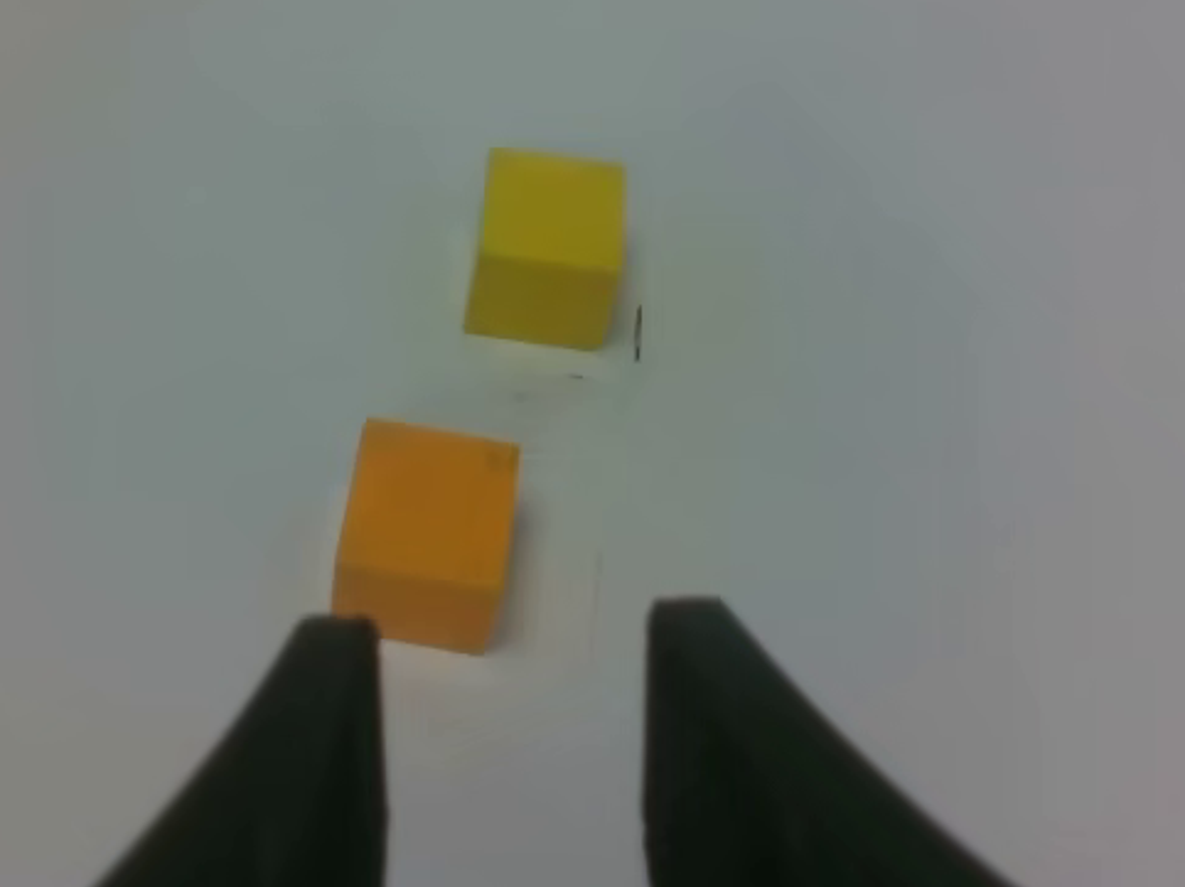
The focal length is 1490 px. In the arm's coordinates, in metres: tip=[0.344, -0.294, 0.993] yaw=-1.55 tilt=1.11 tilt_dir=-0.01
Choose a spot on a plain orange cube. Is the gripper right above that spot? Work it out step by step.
Plain orange cube: pixel (429, 534)
Where the gripper would land: below the picture
Offset right in the picture ≈ 0.015 m
Offset up in the picture ≈ 0.135 m
Picture right, in the arm's axes = (cos(yaw), sin(yaw)) = (cos(-1.55), sin(-1.55)) = (0.021, -1.000)
Picture up, in the arm's axes = (-sin(yaw), cos(yaw)) = (1.000, 0.021)
Move = offset right * picture right + offset up * picture up = 0.015 * (0.021, -1.000) + 0.135 * (1.000, 0.021) = (0.135, -0.012) m
New position = tip + move = (0.344, -0.294) + (0.135, -0.012) = (0.479, -0.306) m
Distance to move = sqrt(0.135^2 + (-0.012)^2) = 0.136 m
Lined up (within 0.02 m)? 0.136 >= 0.02, so no
